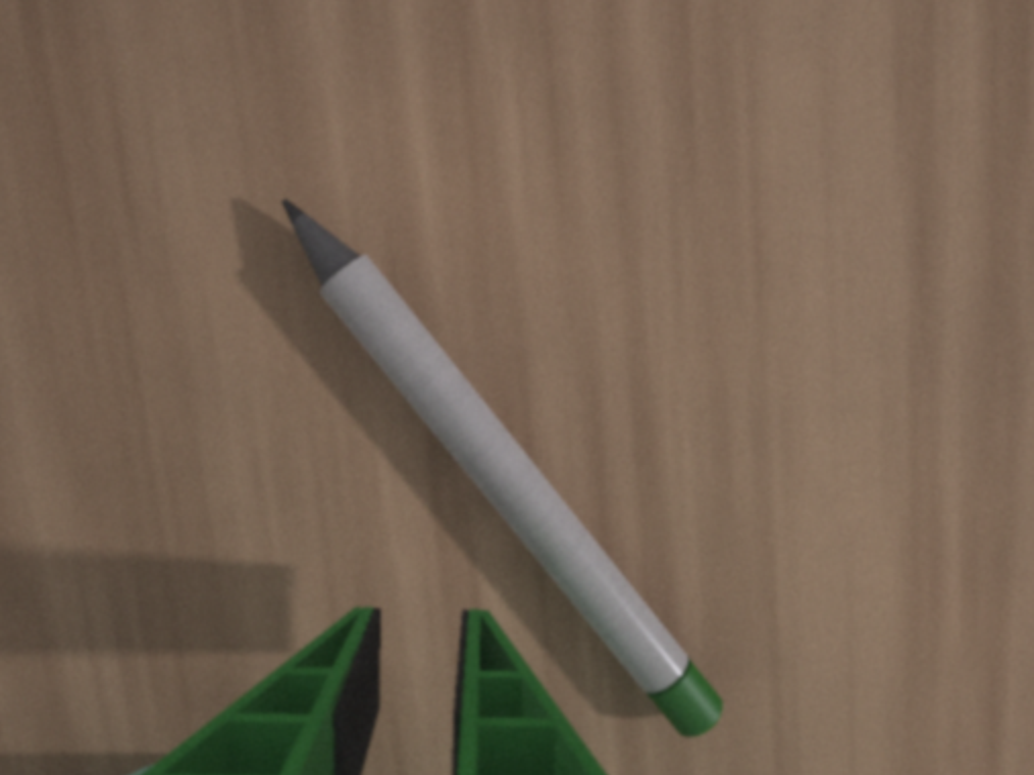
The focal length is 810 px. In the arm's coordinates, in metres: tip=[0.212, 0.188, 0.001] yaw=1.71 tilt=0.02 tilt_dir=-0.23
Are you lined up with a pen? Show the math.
Pen: pixel (506, 478)
Going straight down, the gripper lands at: (430, 611)
Error right in the picture ≈ 0.014 m
Error up in the picture ≈ 0.028 m
Picture right, in the arm's axes = (cos(yaw), sin(yaw)) = (cos(1.71), sin(1.71)) = (-0.139, 0.990)
Picture up, in the arm's axes = (-sin(yaw), cos(yaw)) = (-0.990, -0.139)
Move = error right × picture right + error up × picture up = 0.014 × (-0.139, 0.990) + 0.028 × (-0.990, -0.139) = (-0.030, 0.010) m
Goal = tip + move = (0.212, 0.188) + (-0.030, 0.010) = (0.182, 0.198) m
Distance to move = √((-0.030)² + 0.010²) = 0.032 m
Lined up (within 0.02 m)? 0.032 ≥ 0.02, so no
